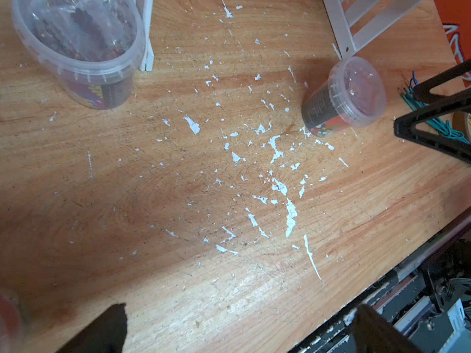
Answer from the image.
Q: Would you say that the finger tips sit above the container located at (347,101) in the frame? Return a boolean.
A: false
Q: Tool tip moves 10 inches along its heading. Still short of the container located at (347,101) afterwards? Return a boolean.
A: false
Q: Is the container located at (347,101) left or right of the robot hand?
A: right
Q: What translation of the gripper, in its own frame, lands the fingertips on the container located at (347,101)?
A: right: 4.3 inches, up: 2.1 inches, forward: 6.9 inches
